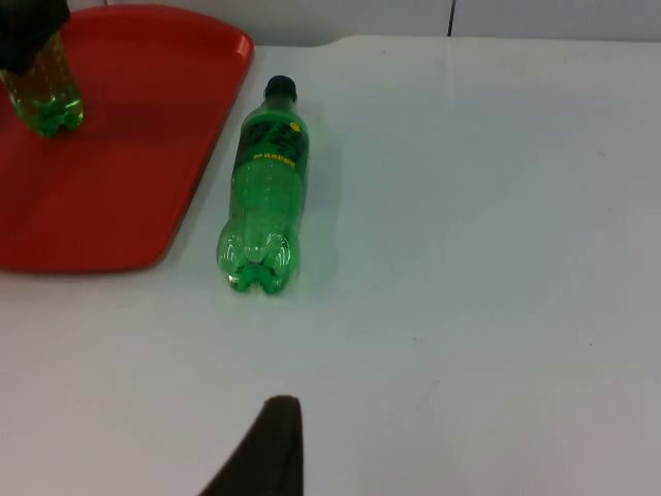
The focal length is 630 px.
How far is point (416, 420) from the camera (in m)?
0.42
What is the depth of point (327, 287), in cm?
49.3
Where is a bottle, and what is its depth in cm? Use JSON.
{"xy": [258, 243], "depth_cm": 46.2}
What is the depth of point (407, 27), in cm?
71.3
